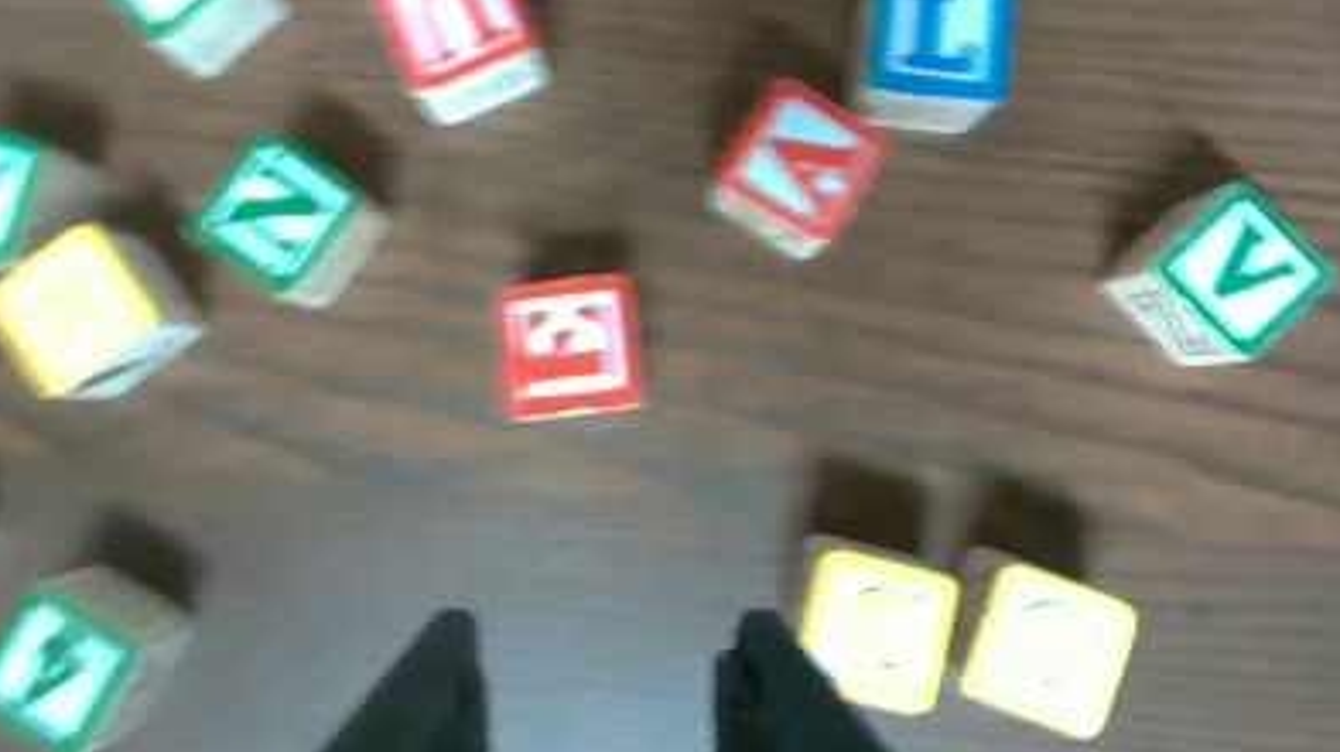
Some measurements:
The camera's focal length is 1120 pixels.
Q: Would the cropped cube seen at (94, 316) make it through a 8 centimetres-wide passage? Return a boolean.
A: true
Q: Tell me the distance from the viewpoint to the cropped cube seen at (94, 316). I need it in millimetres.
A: ~256 millimetres
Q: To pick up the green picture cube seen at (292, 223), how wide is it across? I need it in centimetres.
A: ~3.8 centimetres
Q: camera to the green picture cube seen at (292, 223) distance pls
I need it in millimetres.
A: ~256 millimetres
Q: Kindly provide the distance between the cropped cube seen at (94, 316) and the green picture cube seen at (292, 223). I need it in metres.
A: ~0.051 metres
